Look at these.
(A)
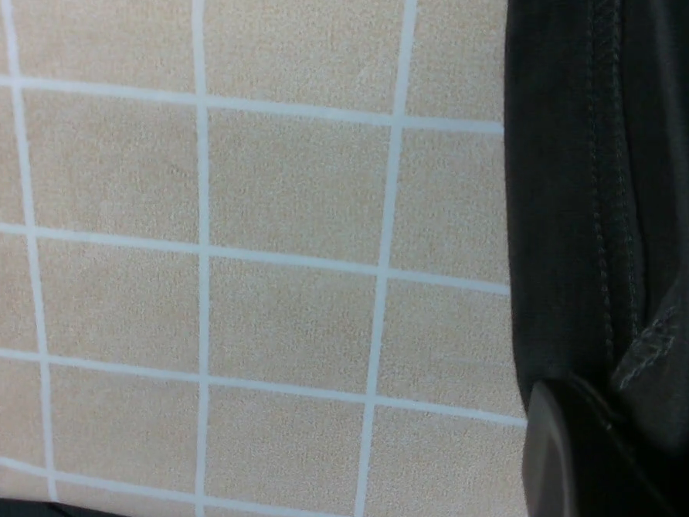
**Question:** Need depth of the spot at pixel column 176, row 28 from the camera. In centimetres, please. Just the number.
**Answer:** 16.5

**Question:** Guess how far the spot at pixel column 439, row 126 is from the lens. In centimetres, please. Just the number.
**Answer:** 16.6

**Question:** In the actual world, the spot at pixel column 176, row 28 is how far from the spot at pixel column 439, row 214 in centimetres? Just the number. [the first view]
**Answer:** 7.8

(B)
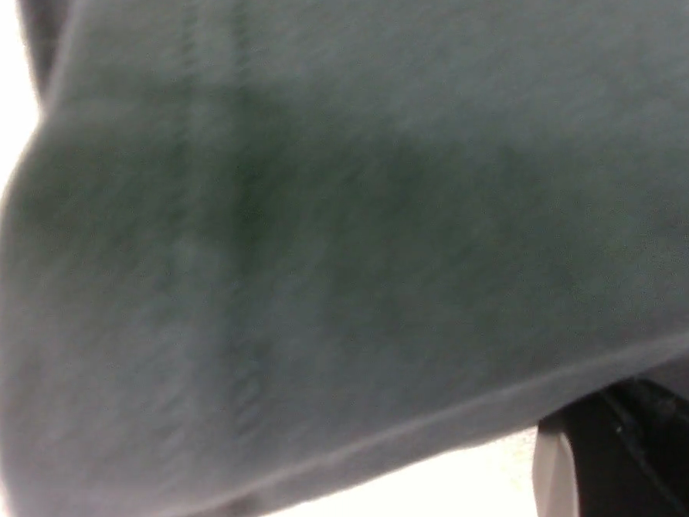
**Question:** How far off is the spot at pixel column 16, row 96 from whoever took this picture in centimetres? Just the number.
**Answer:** 11.2

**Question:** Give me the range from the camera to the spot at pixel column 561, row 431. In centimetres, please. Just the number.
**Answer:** 10.3

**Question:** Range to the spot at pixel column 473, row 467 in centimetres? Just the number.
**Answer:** 12.9

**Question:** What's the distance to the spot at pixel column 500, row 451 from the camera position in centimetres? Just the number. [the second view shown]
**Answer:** 12.8

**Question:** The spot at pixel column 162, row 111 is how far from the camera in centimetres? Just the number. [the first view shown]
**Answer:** 17.3

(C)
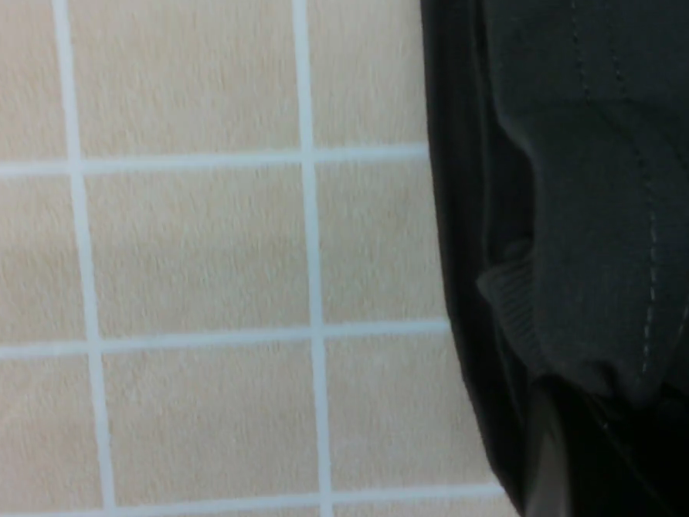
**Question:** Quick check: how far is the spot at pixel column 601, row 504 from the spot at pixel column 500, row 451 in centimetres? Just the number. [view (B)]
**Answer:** 4.4

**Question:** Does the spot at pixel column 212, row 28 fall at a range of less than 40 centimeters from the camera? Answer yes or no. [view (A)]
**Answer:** Yes.

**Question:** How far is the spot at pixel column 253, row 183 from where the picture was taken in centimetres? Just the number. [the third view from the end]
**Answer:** 17.6

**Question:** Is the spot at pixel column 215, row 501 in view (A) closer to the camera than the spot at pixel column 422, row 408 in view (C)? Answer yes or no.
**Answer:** No.

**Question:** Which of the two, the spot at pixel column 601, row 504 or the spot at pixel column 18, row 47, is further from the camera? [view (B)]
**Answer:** spot at pixel column 18, row 47

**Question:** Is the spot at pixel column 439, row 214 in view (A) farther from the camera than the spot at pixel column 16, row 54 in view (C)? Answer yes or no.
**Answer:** Yes.

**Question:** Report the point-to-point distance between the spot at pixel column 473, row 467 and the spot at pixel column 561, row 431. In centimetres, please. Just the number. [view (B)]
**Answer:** 3.0

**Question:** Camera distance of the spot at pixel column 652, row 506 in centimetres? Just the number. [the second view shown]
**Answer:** 8.4

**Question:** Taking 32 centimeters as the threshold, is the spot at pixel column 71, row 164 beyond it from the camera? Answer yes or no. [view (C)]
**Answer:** No.

